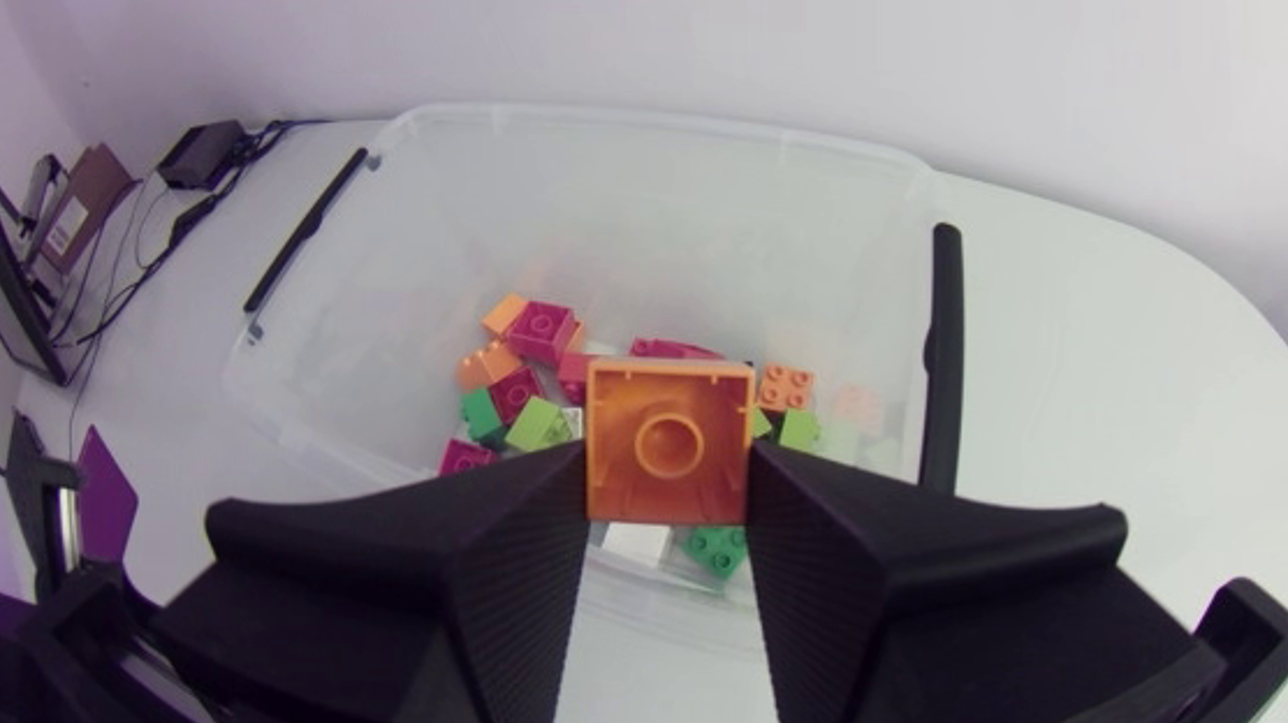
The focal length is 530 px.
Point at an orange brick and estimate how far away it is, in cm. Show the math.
Position in the image: (668, 436)
Endpoints: (585, 436), (752, 444)
Span in pixels = sqrt((752 - 585)**2 + (444 - 436)**2) = 167 px
Real span ~ 3.3 cm
Depth = focal length * real span / span in pixels = 530 * 3.3 / 167 = 10.5 cm
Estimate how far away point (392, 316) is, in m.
0.272
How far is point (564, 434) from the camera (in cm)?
28.6
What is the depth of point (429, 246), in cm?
29.0
